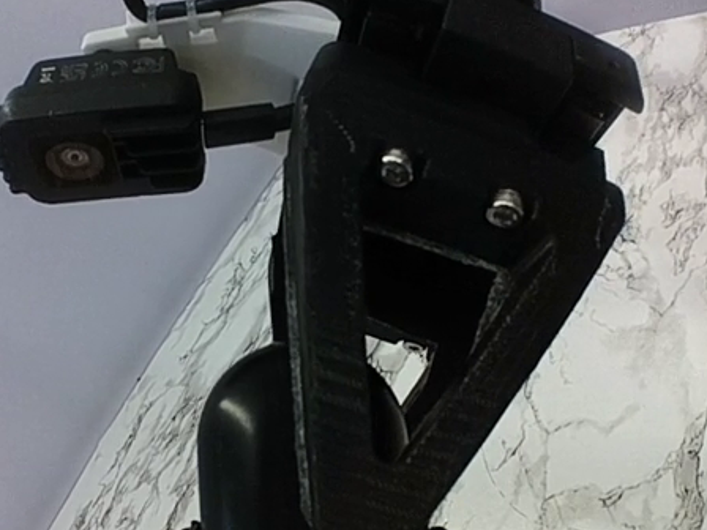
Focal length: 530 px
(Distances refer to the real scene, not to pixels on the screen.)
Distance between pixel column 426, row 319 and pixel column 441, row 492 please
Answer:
1.6 in
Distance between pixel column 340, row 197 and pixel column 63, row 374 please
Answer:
25.5 in
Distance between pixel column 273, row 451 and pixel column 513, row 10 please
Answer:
3.7 in
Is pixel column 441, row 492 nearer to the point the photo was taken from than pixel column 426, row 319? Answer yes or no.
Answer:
yes
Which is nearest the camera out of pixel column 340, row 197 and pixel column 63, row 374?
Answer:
pixel column 340, row 197
